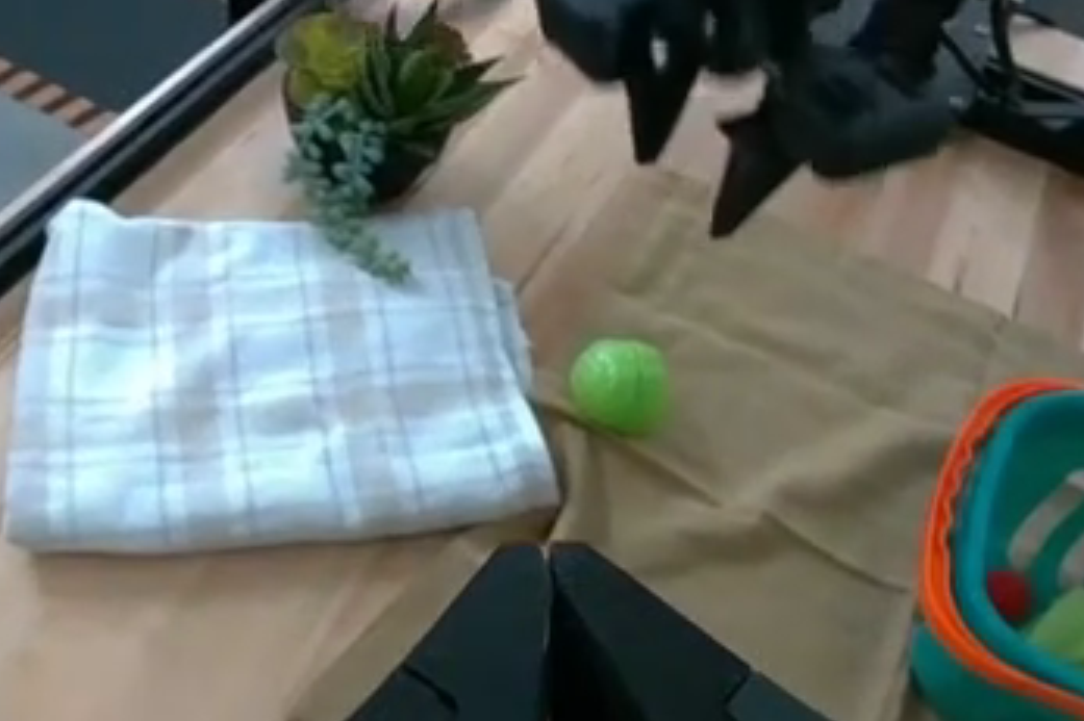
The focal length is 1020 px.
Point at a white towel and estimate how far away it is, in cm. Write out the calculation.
Position in the image: (270, 404)
Opposite edges: (17, 377), (529, 377)
Apparent size = 529 - 17 = 512 px
Physical size ≈ 24.9 cm
Depth = focal length * physical size / apparent size = 1020 * 24.9 / 512 = 49.6 cm
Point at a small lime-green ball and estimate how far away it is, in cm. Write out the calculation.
Position in the image: (620, 382)
Opposite edges: (574, 373), (671, 397)
Apparent size = sqrt((671 - 574)^2 + (397 - 373)^2) = 100 px
Physical size ≈ 5.0 cm
Depth = focal length * physical size / apparent size = 1020 * 5.0 / 100 = 51.0 cm
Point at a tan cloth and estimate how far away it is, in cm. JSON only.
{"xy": [757, 513], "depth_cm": 50.7}
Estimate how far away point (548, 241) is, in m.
0.612
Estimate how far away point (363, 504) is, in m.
0.467
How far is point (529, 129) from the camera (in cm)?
67.2
